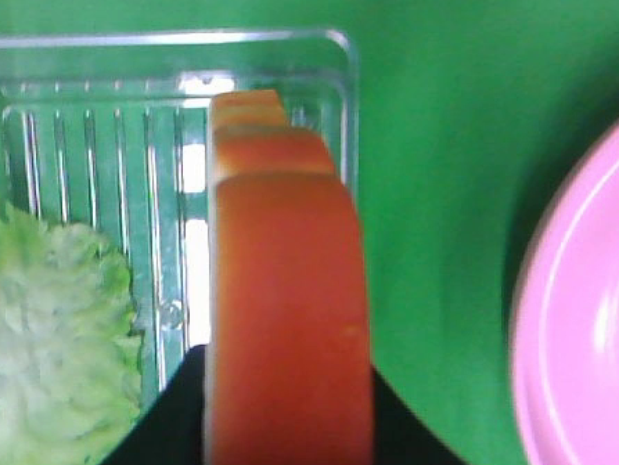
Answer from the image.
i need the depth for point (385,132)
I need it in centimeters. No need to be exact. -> 25 cm
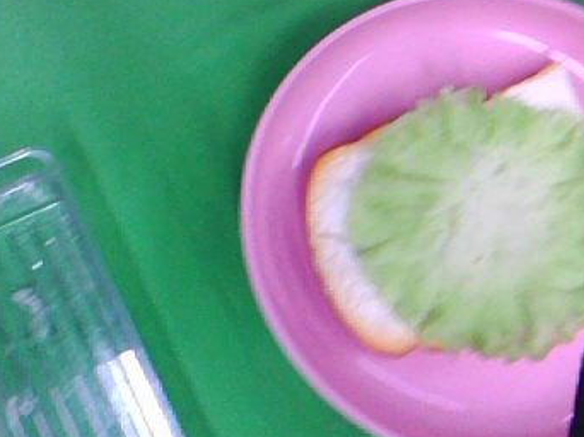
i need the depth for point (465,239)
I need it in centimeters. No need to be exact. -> 37 cm
